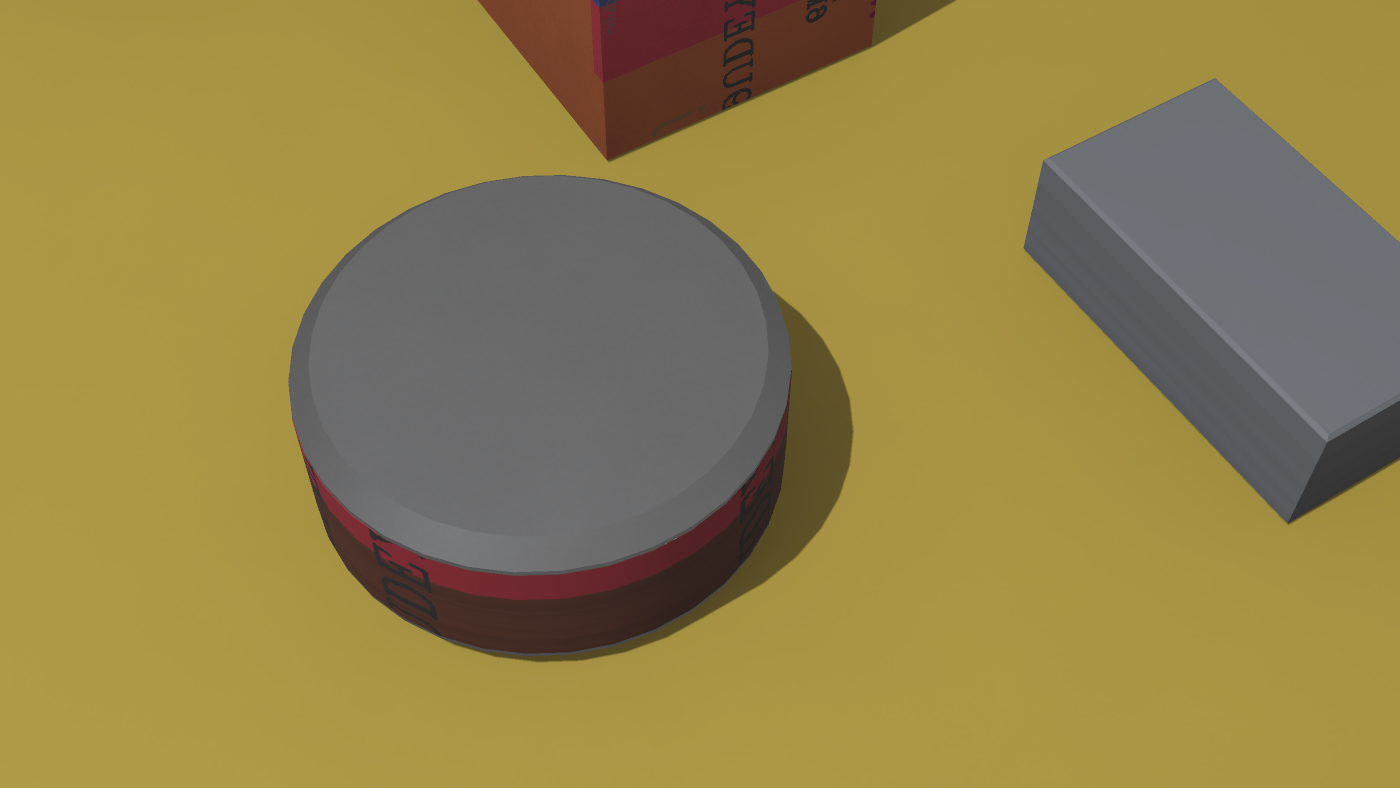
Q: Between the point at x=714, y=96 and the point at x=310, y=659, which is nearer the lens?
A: the point at x=310, y=659
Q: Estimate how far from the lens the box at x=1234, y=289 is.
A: 326 mm
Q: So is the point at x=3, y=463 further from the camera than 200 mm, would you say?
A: yes
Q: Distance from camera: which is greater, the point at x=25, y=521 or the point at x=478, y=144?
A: the point at x=478, y=144
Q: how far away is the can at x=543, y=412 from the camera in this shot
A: 299 mm
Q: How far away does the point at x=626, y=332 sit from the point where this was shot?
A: 309 mm
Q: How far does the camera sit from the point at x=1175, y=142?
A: 348 mm
